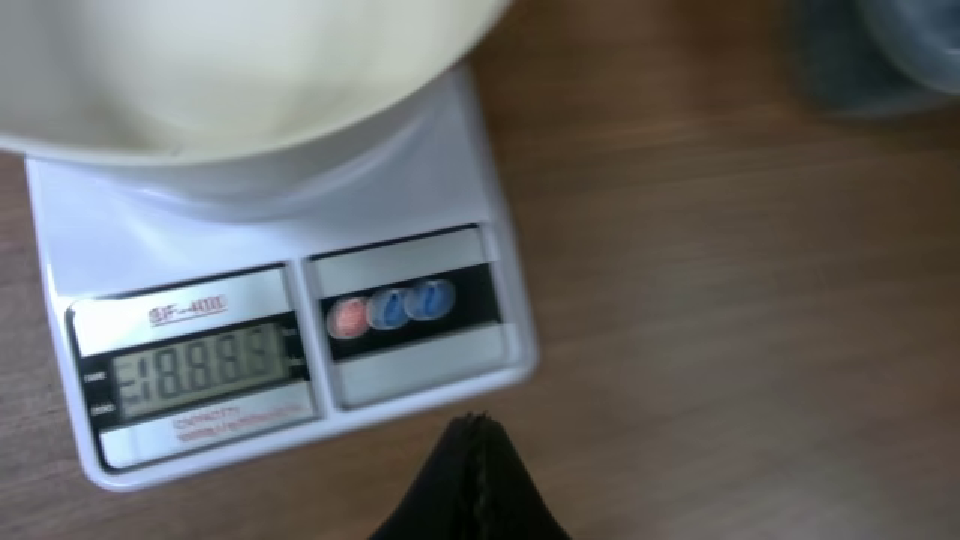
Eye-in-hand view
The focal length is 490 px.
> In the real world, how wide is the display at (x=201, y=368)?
0.019m.
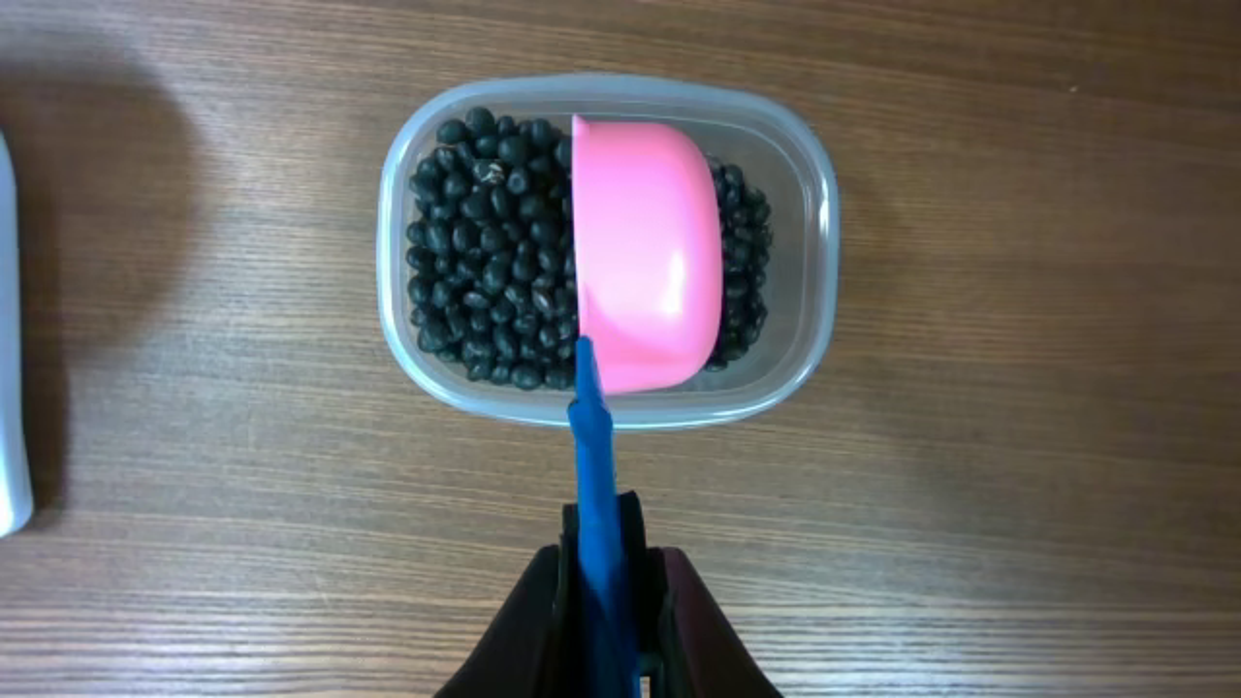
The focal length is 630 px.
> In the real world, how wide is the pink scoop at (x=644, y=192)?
0.033m.
